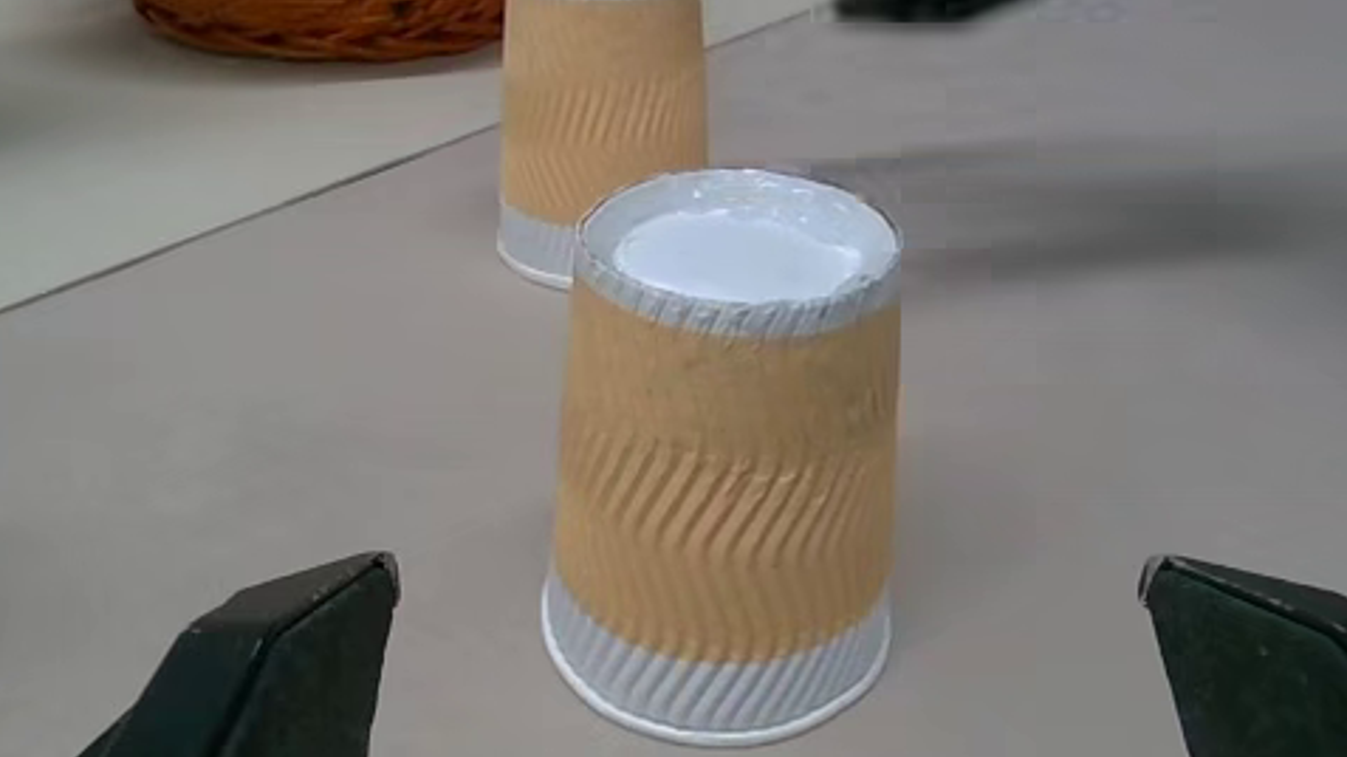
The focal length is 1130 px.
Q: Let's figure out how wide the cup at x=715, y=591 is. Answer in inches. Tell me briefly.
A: Just about 2.4 inches.
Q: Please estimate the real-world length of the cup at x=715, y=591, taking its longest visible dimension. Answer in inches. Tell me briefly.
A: Approximately 4.1 inches.
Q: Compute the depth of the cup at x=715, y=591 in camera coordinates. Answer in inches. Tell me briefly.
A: About 7.6 inches.
